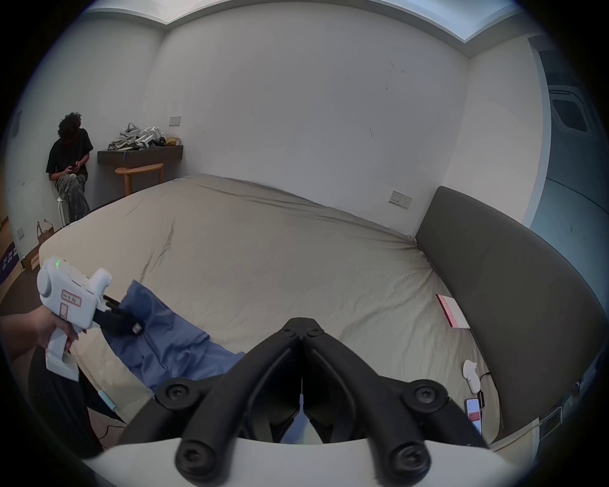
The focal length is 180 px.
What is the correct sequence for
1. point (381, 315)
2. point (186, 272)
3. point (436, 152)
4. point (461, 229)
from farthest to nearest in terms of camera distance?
1. point (436, 152)
2. point (461, 229)
3. point (381, 315)
4. point (186, 272)

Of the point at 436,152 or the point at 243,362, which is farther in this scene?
the point at 436,152

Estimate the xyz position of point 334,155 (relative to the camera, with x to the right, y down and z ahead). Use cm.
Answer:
(22.1, -65.2, 120.9)

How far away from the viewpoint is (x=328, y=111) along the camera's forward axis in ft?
3.48

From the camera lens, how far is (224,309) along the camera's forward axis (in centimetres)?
41.5

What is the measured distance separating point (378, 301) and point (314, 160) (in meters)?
1.08

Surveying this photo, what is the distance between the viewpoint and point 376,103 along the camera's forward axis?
965 mm

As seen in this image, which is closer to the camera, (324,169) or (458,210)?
(458,210)

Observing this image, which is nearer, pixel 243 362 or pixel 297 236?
pixel 243 362

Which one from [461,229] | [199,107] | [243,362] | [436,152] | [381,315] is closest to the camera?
[243,362]

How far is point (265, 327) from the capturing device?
0.41 metres

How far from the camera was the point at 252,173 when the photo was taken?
1.37 meters

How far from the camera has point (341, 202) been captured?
4.463ft

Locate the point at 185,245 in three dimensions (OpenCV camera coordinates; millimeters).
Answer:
(-438, 5, 570)

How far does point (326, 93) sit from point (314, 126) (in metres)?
0.28

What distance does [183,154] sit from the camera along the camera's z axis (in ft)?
4.49

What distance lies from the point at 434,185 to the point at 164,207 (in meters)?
1.82

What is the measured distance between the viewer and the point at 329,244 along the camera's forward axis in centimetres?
86.3

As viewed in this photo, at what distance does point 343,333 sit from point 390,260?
0.58 meters

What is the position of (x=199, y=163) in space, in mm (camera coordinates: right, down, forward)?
(-979, -749, 1392)

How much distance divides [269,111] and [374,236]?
1204mm

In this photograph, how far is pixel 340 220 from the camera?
3.886ft

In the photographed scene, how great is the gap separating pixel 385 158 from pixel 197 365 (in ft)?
4.87
